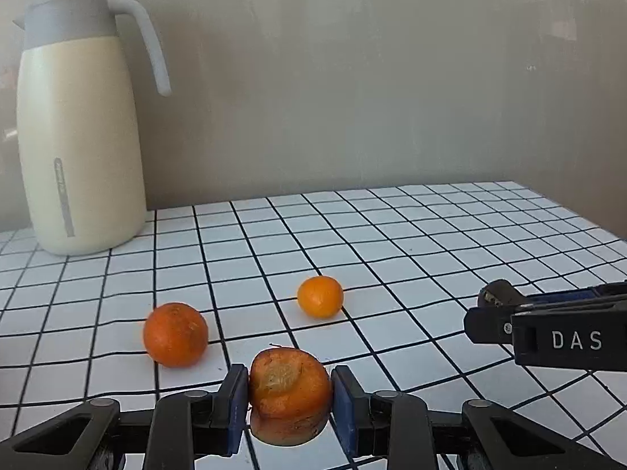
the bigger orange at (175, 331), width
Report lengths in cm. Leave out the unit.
4.0

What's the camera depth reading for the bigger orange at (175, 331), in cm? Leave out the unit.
24.6

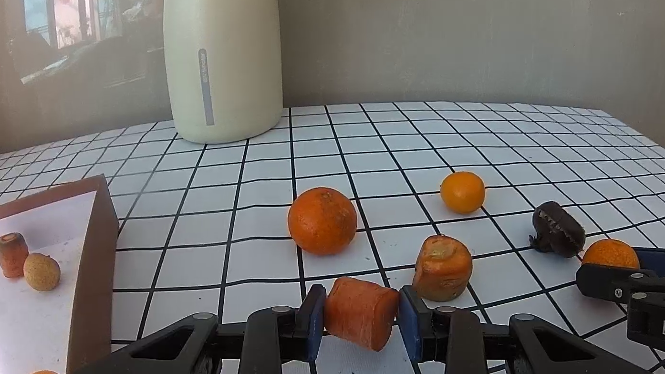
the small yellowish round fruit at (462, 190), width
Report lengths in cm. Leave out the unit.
3.2

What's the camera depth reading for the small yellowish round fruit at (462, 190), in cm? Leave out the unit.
24.5

